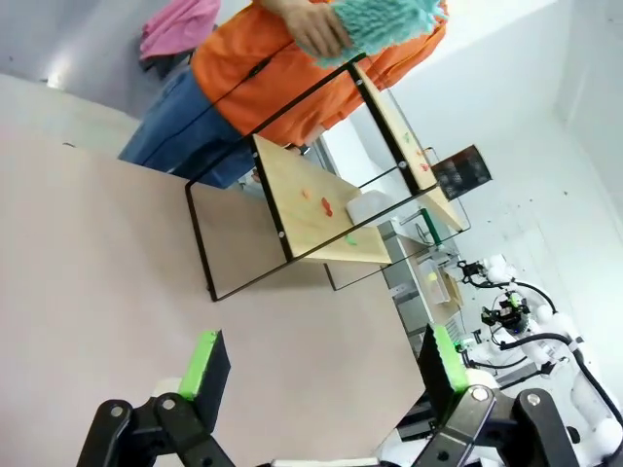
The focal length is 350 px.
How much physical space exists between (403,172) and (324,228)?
20.3 cm

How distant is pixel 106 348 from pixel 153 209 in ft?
0.779

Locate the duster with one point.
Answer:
(385, 21)

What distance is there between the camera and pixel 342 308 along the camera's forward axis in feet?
2.899

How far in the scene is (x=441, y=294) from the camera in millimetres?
2415

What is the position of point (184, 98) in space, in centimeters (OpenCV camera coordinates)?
(-30.7, -34.5, 71.8)

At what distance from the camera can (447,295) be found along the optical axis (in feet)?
8.146

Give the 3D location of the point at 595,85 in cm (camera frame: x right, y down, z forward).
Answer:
(255.5, -151.2, 225.6)

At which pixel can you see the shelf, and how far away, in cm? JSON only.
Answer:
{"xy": [303, 209], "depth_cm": 53.3}

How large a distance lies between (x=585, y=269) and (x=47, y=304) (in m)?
4.282

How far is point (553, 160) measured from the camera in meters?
3.439

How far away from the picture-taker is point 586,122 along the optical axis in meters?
2.798

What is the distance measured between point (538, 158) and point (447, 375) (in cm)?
445.2

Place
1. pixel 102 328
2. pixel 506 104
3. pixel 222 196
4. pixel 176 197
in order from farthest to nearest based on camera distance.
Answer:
1. pixel 506 104
2. pixel 222 196
3. pixel 176 197
4. pixel 102 328

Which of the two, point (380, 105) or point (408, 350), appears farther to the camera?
point (408, 350)

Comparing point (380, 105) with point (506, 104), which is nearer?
point (380, 105)

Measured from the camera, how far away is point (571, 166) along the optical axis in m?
3.291

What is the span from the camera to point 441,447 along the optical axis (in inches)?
2.97

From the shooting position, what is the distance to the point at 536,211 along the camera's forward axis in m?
3.523
